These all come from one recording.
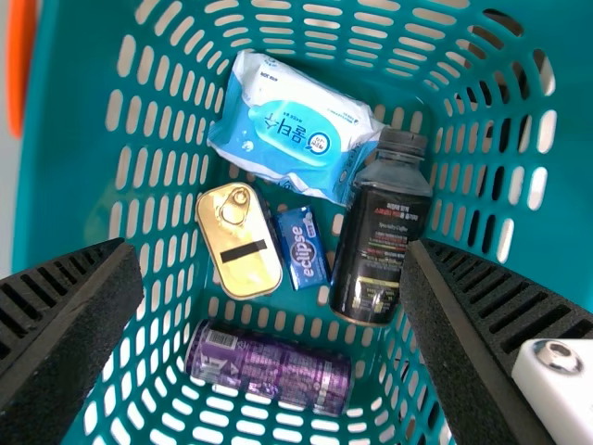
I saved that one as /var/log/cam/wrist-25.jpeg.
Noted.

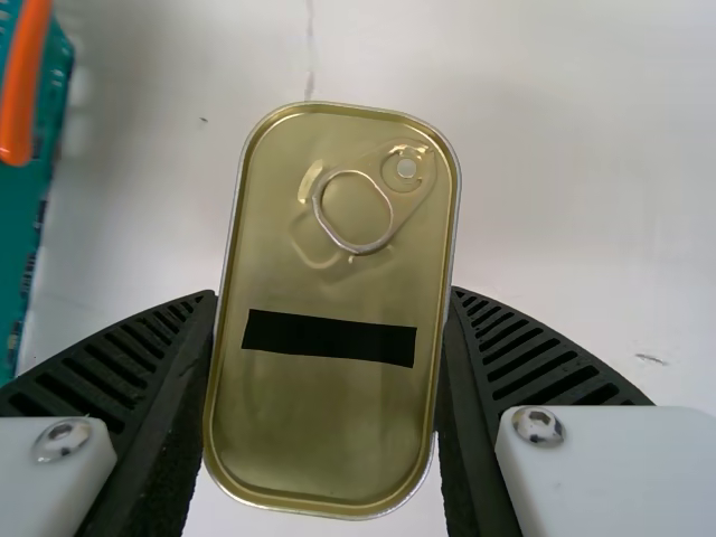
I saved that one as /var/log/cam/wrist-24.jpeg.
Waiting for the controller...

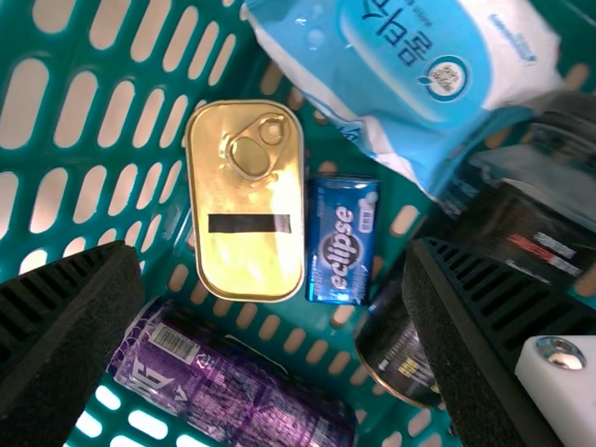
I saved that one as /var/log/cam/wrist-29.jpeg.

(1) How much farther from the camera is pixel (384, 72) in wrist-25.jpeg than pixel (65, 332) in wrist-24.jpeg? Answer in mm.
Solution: 87
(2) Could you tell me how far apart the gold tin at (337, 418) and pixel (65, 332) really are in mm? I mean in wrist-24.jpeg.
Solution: 185
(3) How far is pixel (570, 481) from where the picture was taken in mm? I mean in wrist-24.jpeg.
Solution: 59
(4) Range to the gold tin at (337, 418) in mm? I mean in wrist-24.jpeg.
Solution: 110
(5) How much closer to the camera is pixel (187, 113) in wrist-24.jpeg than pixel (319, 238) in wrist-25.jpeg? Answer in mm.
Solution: 96
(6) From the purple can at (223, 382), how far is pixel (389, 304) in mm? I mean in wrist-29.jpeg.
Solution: 106
